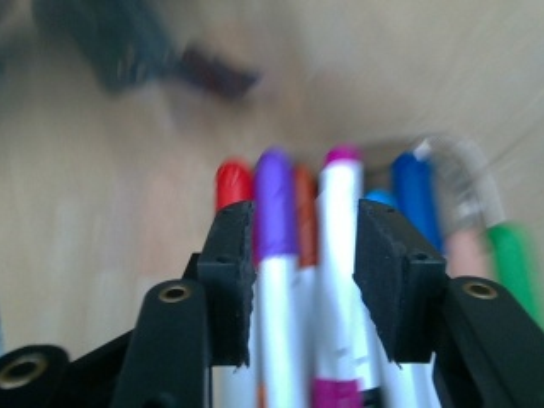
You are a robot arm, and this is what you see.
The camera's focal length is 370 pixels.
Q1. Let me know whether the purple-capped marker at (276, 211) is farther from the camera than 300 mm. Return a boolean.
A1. False

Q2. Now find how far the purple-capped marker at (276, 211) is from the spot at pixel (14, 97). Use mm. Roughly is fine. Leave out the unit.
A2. 192

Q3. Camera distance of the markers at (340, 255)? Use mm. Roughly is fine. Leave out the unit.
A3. 147

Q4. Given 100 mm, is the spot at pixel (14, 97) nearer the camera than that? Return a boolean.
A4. False

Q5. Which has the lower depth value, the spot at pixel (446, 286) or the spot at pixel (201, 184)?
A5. spot at pixel (446, 286)

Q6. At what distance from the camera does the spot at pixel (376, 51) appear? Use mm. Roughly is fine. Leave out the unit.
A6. 197

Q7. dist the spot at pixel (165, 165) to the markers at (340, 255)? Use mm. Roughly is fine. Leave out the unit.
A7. 108

